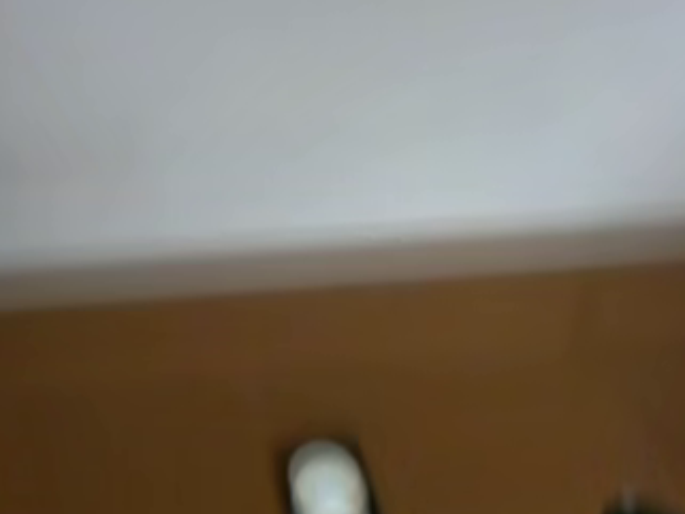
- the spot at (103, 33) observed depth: 526 millimetres
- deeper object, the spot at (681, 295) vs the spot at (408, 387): The spot at (681, 295)
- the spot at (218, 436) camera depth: 594 millimetres
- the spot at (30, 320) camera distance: 677 millimetres
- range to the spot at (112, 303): 701 millimetres
